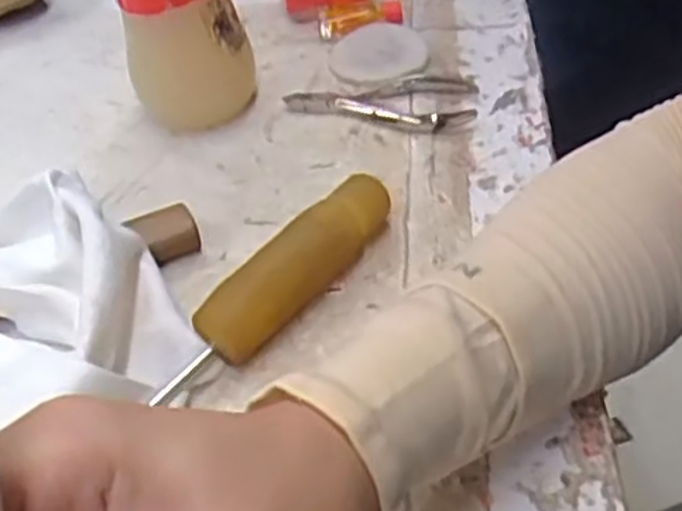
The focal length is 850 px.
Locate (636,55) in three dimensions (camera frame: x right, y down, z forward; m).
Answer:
(0.333, -0.225, 0.920)

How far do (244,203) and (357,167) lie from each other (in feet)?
0.20

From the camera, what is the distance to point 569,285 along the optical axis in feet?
0.90

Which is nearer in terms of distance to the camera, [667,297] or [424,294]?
[424,294]

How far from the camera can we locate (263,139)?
1.468ft

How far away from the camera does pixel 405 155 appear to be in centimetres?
42.6

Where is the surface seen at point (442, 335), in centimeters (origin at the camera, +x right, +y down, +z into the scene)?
(3.0, 2.3, 24.6)

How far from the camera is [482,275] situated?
0.27m

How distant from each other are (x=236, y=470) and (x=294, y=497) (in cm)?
1.5

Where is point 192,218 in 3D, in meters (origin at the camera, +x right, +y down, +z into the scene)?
(-0.066, -0.017, 0.384)

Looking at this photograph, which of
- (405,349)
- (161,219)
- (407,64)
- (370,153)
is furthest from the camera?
(407,64)

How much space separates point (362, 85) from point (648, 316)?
0.24m

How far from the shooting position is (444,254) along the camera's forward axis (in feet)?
1.22

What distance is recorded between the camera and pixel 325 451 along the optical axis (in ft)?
0.68

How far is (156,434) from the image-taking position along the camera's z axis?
0.612 ft

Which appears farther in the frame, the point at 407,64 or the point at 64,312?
the point at 407,64

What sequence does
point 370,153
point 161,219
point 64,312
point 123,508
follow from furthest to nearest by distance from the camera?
point 370,153, point 161,219, point 64,312, point 123,508

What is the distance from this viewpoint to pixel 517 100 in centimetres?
45.7

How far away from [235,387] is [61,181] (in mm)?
118

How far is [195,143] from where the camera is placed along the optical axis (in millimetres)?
453

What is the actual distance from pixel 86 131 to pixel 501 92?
0.23m

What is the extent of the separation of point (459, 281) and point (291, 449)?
0.290ft
